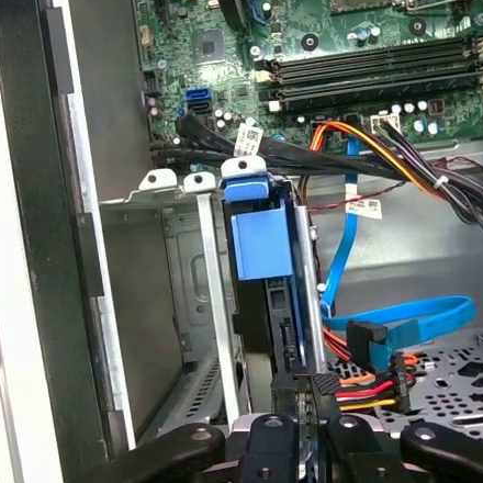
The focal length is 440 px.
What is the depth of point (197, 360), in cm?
33.1
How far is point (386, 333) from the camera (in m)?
0.18
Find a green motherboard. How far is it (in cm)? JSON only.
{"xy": [325, 18], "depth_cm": 30.5}
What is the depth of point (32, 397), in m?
0.35
